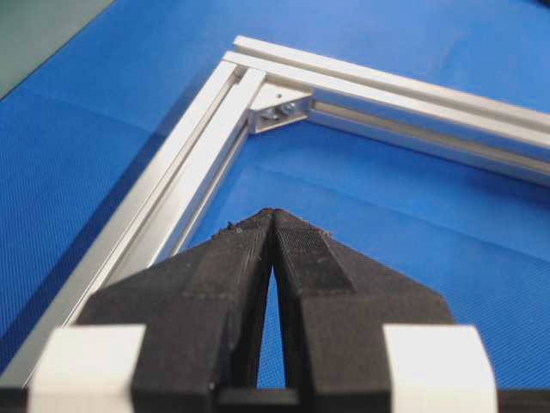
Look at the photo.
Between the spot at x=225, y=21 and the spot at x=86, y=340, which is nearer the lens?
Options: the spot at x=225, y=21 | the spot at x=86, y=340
the spot at x=86, y=340
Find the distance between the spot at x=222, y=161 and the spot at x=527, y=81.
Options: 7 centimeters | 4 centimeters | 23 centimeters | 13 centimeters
23 centimeters
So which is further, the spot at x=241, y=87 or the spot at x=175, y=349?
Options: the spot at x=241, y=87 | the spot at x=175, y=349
the spot at x=241, y=87
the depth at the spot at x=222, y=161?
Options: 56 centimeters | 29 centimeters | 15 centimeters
29 centimeters
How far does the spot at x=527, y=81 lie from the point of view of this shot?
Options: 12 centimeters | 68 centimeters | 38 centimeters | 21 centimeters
38 centimeters
